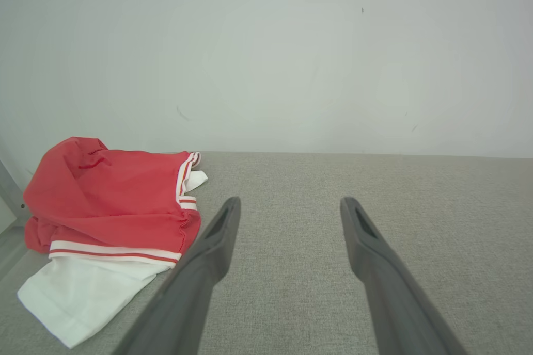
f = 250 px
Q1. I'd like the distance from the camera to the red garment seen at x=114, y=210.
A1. 0.280 m

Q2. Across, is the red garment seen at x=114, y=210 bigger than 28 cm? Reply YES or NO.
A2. NO

